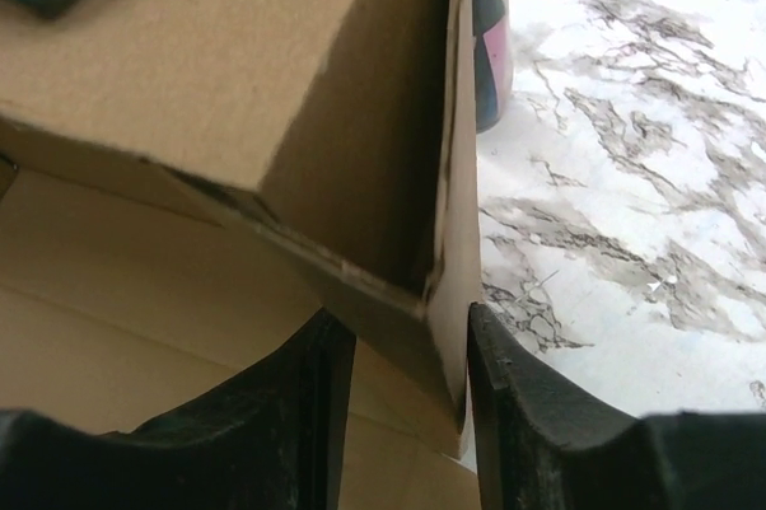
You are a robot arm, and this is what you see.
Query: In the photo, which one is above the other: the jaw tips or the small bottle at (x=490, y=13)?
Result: the small bottle at (x=490, y=13)
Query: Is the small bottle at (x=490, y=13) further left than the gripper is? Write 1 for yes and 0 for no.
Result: 0
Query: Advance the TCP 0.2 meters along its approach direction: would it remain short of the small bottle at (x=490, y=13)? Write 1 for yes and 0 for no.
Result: 0
